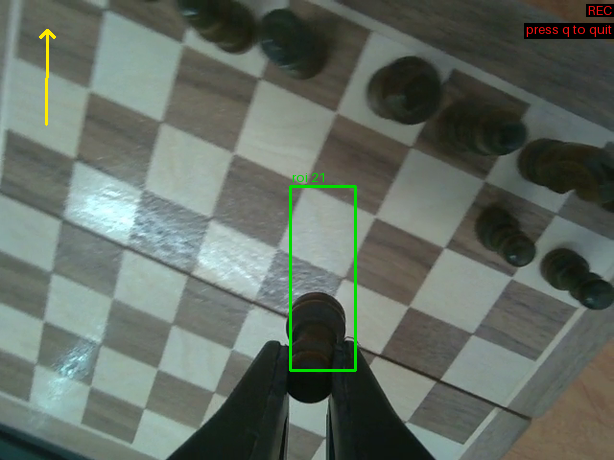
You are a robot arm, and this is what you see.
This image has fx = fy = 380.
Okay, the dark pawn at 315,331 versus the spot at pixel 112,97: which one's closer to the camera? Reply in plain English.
In the comparison between the dark pawn at 315,331 and the spot at pixel 112,97, the closer to the camera is the dark pawn at 315,331.
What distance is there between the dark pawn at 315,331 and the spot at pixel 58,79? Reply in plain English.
The dark pawn at 315,331 and the spot at pixel 58,79 sit about 14.0 centimetres from each other.
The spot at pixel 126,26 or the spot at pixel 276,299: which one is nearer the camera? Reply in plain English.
Of the two, the spot at pixel 126,26 and the spot at pixel 276,299, the one nearest the camera is the spot at pixel 126,26.
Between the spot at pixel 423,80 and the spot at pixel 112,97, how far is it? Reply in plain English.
The real-world distance between the spot at pixel 112,97 and the spot at pixel 423,80 is approximately 12.0 centimetres.
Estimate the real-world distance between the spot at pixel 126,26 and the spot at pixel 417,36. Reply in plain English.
Going straight from the spot at pixel 126,26 to the spot at pixel 417,36 covers 10.4 centimetres.
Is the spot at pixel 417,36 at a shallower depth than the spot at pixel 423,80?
No.
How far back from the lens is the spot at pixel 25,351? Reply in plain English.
Along the camera's viewing axis, the spot at pixel 25,351 is 19.4 centimetres out.
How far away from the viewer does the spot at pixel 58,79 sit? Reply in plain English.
Relative to the camera, the spot at pixel 58,79 sits at a depth of 14.4 centimetres.
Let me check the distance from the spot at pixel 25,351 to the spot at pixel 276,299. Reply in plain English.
The straight-line distance between the spot at pixel 25,351 and the spot at pixel 276,299 is 14.0 centimetres.
